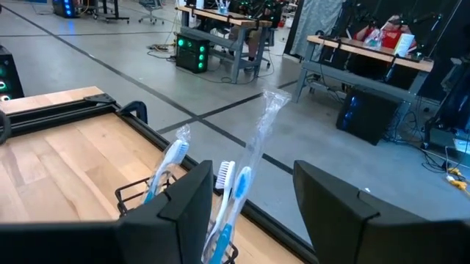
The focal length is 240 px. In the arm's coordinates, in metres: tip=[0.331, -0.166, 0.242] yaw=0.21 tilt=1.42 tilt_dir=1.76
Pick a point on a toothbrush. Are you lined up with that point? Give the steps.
Toothbrush: at (175, 154)
Going straight down, the gripper lands: below the image
Offset right in the image: about -0.062 m
Offset up in the image: about 0.120 m
Image right, in the arm's axes = (cos(yaw), sin(yaw)) = (cos(0.21), sin(0.21)) = (0.978, 0.208)
Image up, in the arm's axes = (-sin(yaw), cos(yaw)) = (-0.208, 0.978)
Move = offset right * image right + offset up * image up = -0.062 * (0.978, 0.208) + 0.120 * (-0.208, 0.978) = (-0.086, 0.104) m
Goal = tip + move = (0.331, -0.166) + (-0.086, 0.104) = (0.245, -0.062) m
Length of the move = sqrt((-0.086)^2 + 0.104^2) = 0.135 m
Lined up (within 0.02 m)? 0.135 >= 0.02, so no
